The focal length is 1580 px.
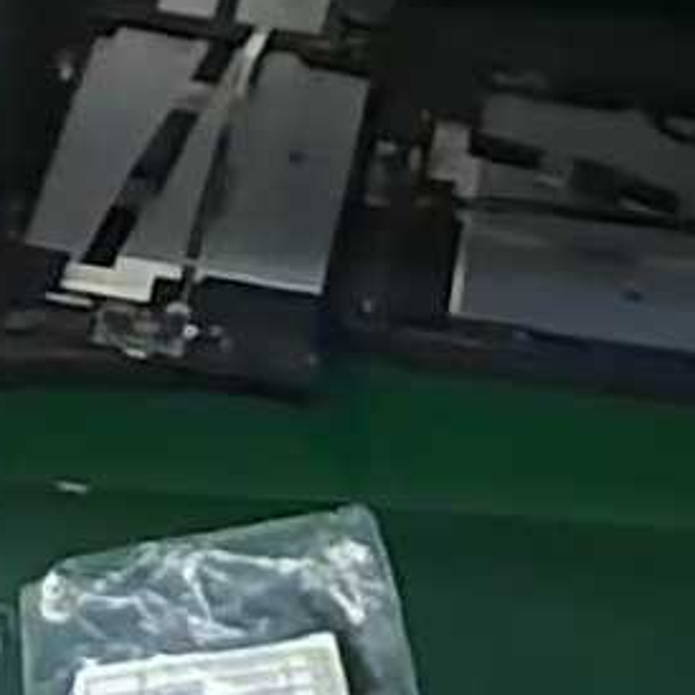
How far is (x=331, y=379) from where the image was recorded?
66.1 centimetres

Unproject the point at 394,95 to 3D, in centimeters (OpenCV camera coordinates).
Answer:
(2.1, -11.3, 72.5)

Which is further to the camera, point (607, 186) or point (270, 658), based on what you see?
point (607, 186)

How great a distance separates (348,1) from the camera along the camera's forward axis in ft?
2.563

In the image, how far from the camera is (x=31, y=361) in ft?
2.128

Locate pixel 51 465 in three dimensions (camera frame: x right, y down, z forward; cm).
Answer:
(-12.2, 4.9, 64.7)

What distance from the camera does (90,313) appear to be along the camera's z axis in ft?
2.165

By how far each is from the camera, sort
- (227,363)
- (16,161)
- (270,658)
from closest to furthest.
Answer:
(270,658), (227,363), (16,161)

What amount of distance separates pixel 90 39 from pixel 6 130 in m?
0.065

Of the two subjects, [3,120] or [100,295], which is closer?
[100,295]

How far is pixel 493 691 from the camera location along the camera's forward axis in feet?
1.888

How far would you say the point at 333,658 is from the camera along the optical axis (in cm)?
57.4

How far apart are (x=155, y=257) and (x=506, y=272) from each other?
151 millimetres

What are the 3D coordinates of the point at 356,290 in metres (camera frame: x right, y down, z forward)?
(0.004, -0.024, 0.677)

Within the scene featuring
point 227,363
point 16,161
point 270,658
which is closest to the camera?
point 270,658

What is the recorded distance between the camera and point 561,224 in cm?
70.5

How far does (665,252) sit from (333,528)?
0.662 ft

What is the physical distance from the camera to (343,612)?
23.58 inches

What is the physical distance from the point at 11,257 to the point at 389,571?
212mm

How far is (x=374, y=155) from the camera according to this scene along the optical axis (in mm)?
711

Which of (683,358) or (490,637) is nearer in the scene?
(490,637)

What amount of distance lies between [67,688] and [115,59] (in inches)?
12.48

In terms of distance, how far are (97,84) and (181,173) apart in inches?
2.62
